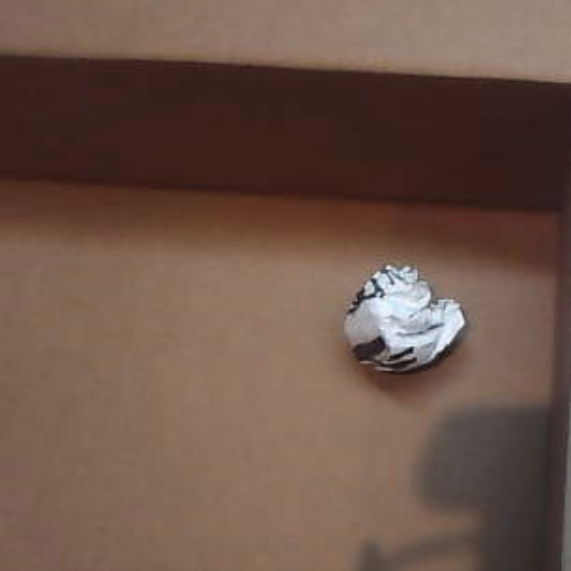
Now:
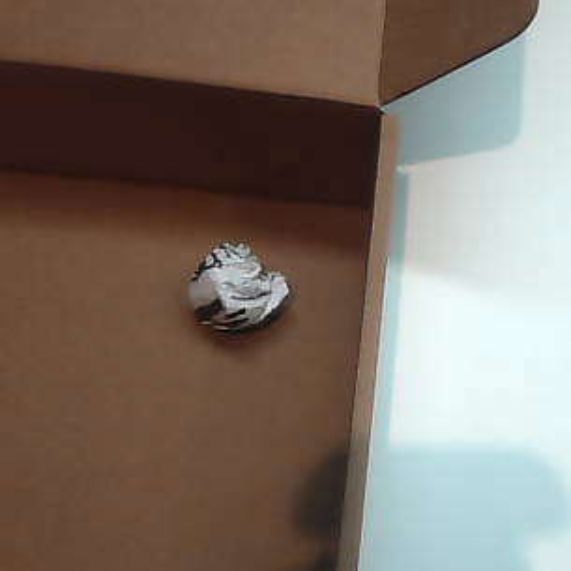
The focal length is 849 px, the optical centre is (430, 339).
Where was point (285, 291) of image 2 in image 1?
[460, 321]
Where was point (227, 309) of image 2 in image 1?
[391, 349]
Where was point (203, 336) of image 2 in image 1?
[363, 379]
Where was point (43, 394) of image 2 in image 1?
[184, 450]
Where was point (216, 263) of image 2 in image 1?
[377, 291]
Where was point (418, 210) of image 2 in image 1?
out of view
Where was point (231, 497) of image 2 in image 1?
out of view
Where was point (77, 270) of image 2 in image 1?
[219, 301]
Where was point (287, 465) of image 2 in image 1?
[469, 540]
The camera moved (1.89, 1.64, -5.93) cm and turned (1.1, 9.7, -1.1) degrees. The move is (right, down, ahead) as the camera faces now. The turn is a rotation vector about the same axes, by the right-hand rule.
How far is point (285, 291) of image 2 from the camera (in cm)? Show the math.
Match in image 1: (460, 321)
Lens distortion: small
Corrected for the turn = (460, 321) rotated by (-1.1, -9.7, 1.1) degrees = (316, 336)
Disparity in y = 336 − 291 = 45 px
Pixels from centre = 336 − 339 = -3 px
Depth = (focal length × move down − pixels from centre × move ahead) / disparity = (849 × 1.64 − (-3) × (-5.93)) / 45 = (1392.36 − 17.79) / 45 = 1374.57 / 45 = 30.5 cm
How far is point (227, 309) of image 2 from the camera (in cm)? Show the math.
Match in image 1: (391, 349)
Lens distortion: small
Corrected for the turn = (391, 349) rotated by (-1.1, -9.7, 1.1) degrees = (244, 364)
Disparity in y = 364 − 309 = 55 px
Pixels from centre = 364 − 339 = 25 px
Depth = (focal length × move down − pixels from centre × move ahead) / disparity = (849 × 1.64 − 25 × (-5.93)) / 55 = (1392.36 − (-148.25)) / 55 = 1540.61 / 55 = 28.0 cm
